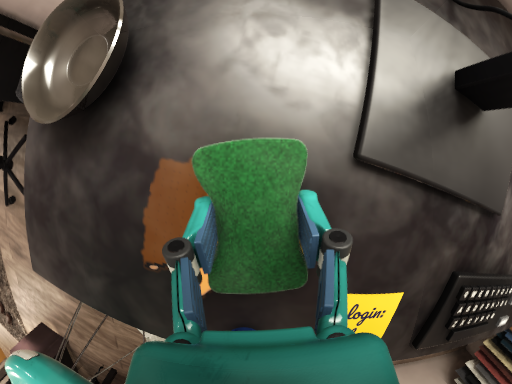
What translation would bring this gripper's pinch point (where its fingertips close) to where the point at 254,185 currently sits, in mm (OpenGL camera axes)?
(-1, 21, 11)

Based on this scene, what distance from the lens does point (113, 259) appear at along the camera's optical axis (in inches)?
6.66

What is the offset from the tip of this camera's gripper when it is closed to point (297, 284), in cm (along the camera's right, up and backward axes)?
(2.6, -4.2, 0.0)

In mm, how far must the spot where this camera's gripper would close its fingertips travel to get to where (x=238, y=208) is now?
16

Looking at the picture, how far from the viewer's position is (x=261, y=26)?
0.449 ft

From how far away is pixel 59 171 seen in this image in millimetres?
157

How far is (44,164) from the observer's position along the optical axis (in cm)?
15.6

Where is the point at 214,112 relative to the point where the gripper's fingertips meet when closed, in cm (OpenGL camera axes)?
(-2.9, 7.3, -1.3)

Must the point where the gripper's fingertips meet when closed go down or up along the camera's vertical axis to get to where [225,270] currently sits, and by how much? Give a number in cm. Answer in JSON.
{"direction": "down", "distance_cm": 3.1}

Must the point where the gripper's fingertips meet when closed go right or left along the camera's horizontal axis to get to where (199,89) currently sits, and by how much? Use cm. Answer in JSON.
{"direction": "left", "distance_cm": 4.1}

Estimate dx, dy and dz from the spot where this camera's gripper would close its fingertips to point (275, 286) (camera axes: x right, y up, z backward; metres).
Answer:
(0.012, -0.043, 0.000)

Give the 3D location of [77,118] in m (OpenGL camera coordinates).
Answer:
(-0.158, 0.065, -0.149)

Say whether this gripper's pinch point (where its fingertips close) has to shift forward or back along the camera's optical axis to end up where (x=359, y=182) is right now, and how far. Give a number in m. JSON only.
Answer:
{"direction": "forward", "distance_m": 0.020}

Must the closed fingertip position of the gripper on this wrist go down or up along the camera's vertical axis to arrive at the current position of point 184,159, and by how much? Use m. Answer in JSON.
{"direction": "up", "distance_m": 0.041}

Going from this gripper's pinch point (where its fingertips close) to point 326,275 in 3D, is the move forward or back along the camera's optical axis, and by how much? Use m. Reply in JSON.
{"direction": "back", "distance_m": 0.054}

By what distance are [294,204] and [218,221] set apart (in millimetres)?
45

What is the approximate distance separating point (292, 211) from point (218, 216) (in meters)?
0.04

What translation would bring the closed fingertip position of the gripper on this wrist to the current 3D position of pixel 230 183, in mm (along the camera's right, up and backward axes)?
(-14, 22, 11)

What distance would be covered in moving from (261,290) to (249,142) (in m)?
0.09

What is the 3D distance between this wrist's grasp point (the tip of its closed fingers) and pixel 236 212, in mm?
15
